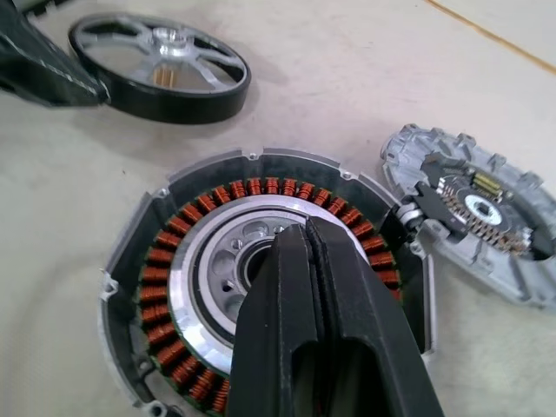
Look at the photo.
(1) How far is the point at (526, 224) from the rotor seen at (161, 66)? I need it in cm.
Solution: 18.1cm
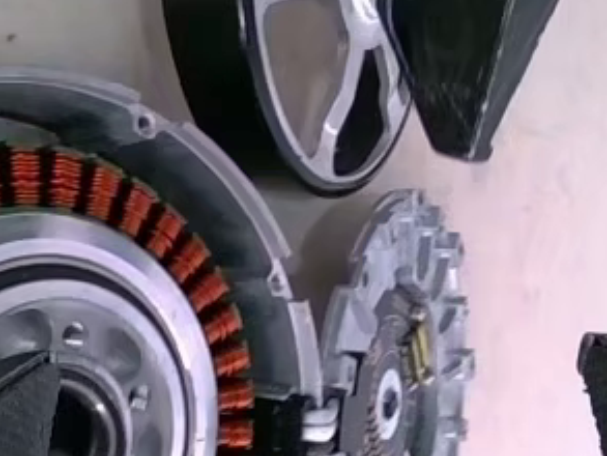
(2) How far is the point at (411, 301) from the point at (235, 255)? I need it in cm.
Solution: 6.9cm
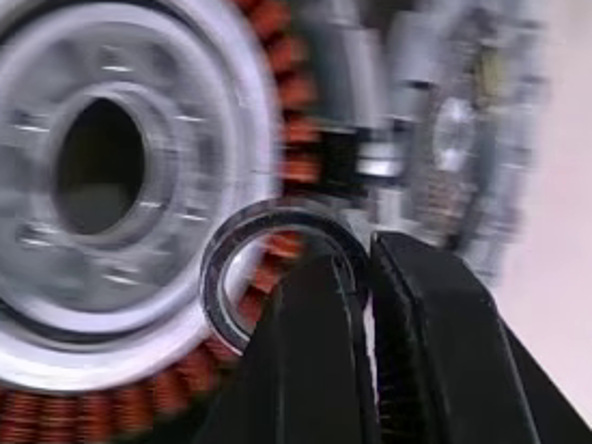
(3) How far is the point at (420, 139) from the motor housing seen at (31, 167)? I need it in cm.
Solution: 7.8cm
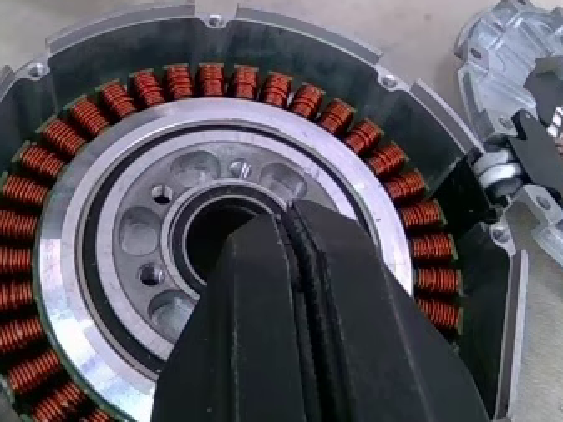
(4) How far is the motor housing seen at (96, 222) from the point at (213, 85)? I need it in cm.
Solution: 3.7cm
